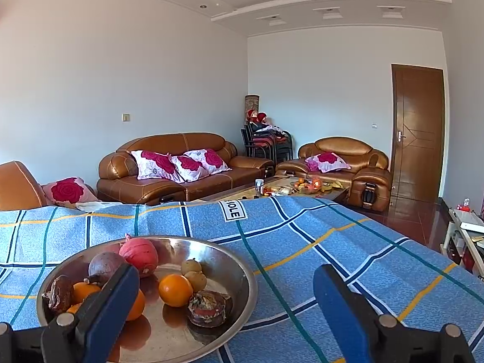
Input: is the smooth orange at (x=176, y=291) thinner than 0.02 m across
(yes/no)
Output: No
